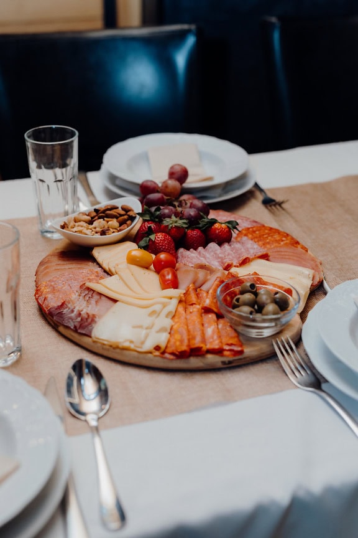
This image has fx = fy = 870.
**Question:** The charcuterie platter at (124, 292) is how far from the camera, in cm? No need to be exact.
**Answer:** 103cm from the camera.

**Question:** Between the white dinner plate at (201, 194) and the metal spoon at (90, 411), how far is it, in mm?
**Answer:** Just about 519mm.

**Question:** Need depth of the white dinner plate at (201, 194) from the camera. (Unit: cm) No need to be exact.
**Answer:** Roughly 133cm.

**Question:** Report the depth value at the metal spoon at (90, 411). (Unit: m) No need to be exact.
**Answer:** Around 0.89m.

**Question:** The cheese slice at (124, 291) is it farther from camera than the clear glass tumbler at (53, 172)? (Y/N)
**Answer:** N

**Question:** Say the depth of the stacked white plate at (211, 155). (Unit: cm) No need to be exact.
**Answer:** 143cm from the camera.

